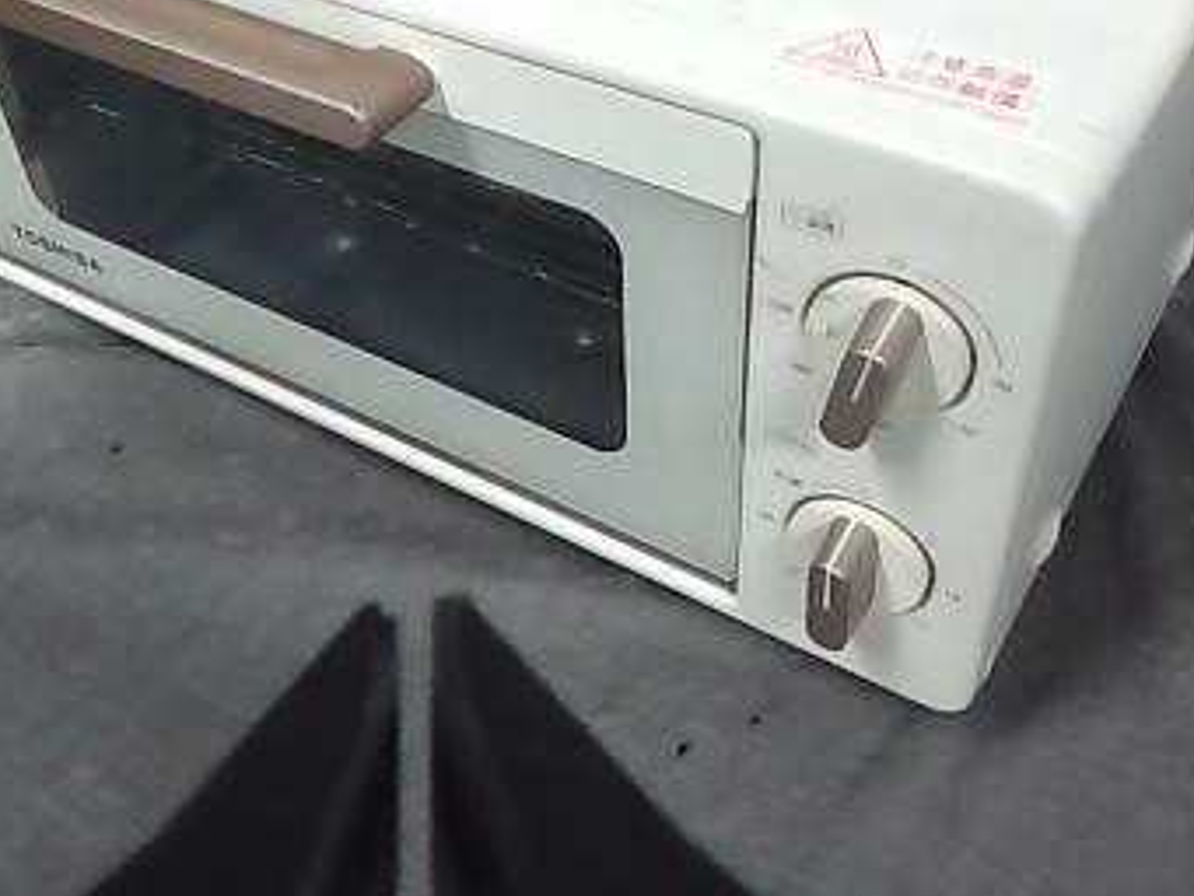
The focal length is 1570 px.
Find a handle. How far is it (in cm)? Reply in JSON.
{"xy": [327, 89], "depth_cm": 36.0}
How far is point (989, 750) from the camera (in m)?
0.426
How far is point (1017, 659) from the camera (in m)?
0.445
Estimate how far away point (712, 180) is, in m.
0.335
